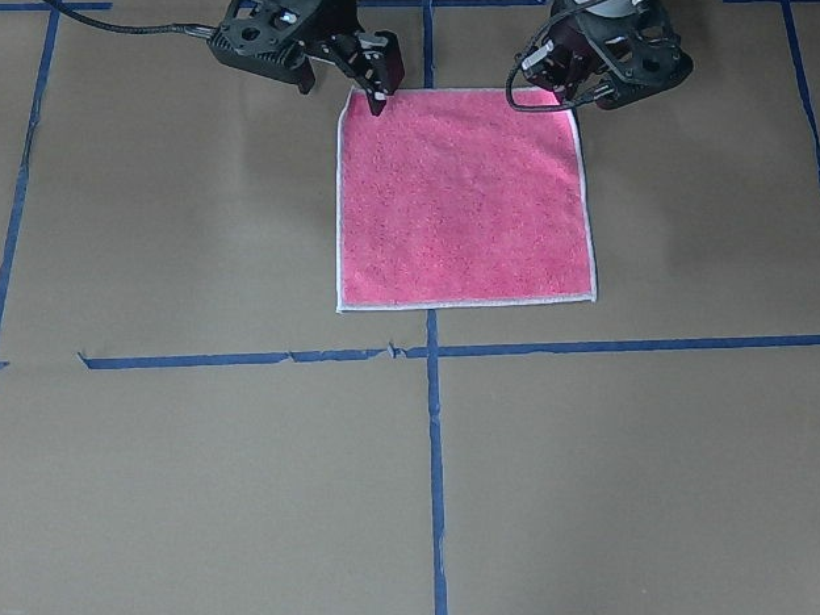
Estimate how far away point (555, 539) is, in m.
0.774
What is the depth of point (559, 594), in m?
0.754
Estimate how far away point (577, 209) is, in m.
0.898
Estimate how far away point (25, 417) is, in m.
0.793
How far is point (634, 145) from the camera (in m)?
0.932
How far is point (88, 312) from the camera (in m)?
0.838
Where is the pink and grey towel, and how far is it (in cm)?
(446, 197), 89.6 cm
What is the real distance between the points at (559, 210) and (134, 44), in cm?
48.4
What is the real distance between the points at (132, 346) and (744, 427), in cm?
55.8
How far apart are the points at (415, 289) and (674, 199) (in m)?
0.277
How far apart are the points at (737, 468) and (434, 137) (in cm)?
43.1
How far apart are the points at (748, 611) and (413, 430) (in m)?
0.320
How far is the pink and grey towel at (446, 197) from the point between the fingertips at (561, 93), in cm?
16.3
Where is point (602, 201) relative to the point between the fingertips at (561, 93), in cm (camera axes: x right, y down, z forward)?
3.9, 11.2, -2.2
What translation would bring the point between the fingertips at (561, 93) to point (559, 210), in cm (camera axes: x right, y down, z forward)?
-0.5, 12.1, -3.3
